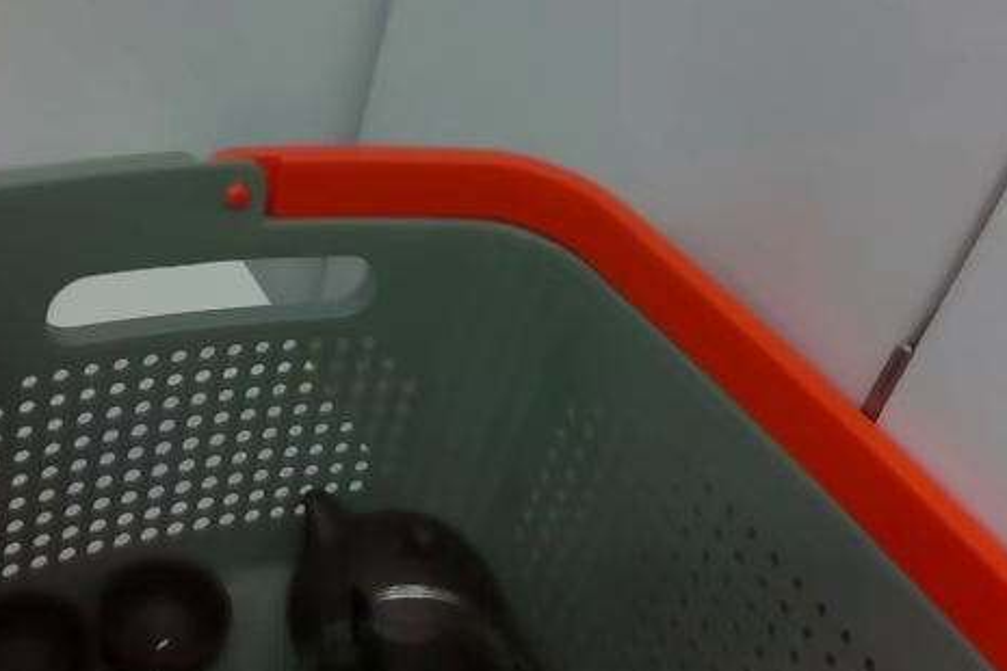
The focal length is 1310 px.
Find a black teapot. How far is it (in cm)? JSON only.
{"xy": [401, 628], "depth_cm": 45.4}
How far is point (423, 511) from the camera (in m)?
0.521
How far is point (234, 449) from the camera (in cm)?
47.2
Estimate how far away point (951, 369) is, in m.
0.374
